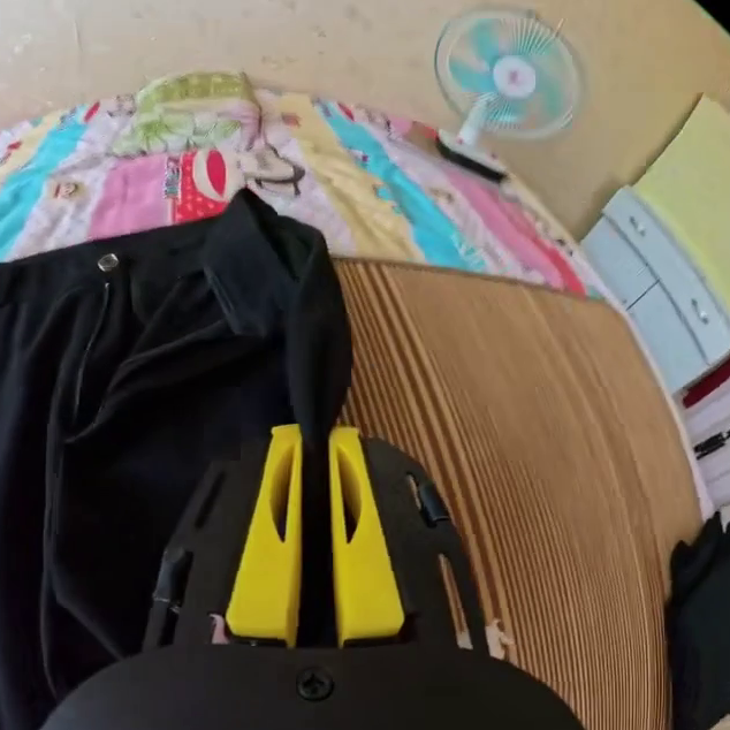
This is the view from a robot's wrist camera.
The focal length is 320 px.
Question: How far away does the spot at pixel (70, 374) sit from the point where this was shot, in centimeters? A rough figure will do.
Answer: It's roughly 19 centimeters from the lens.

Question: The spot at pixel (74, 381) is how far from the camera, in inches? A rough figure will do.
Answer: That's 7 inches.

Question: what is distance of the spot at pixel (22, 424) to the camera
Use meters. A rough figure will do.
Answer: 0.15 meters, roughly.

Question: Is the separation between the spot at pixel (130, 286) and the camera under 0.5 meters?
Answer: yes

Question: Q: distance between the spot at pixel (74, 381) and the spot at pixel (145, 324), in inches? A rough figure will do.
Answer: It's about 3 inches.

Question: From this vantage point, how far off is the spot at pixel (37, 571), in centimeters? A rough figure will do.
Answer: 11 centimeters.

